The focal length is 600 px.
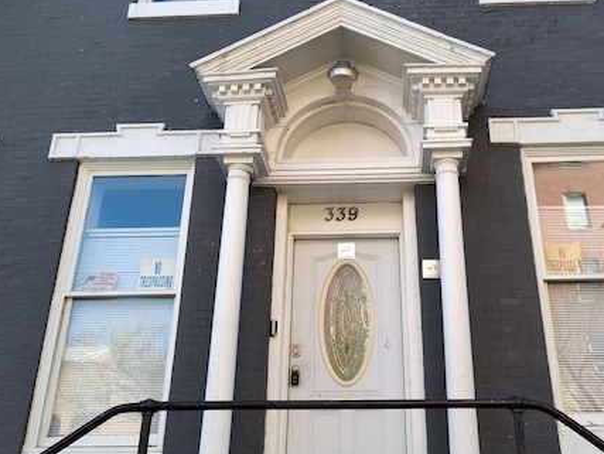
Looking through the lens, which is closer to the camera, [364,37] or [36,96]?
[364,37]

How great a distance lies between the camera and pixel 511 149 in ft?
16.2

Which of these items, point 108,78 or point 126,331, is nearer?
point 126,331

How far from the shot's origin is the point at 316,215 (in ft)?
17.0

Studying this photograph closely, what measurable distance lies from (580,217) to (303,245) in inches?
90.7

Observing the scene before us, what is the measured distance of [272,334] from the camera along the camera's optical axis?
4664 mm

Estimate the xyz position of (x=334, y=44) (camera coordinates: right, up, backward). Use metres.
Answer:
(0.28, 1.52, -5.06)

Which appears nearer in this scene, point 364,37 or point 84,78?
point 364,37

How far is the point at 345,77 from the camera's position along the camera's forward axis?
16.5ft

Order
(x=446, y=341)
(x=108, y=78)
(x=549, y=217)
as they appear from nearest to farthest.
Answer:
1. (x=446, y=341)
2. (x=549, y=217)
3. (x=108, y=78)

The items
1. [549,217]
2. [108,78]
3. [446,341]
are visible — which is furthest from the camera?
[108,78]

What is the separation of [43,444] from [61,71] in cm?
335

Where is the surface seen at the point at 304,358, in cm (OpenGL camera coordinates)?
(3, -104, -472)

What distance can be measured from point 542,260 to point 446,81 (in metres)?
1.60

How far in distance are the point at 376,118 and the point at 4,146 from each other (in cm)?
329

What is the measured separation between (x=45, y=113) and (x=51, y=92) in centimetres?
24

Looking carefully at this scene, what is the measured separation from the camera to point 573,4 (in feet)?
18.0

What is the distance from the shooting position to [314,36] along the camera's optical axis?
489cm

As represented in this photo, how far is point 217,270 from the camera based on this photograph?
4.79m

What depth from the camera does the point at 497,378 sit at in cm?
422

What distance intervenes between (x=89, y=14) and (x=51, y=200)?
2036mm

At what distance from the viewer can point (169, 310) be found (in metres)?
4.88

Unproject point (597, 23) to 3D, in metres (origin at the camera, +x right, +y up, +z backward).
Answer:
(2.73, 1.88, -5.37)
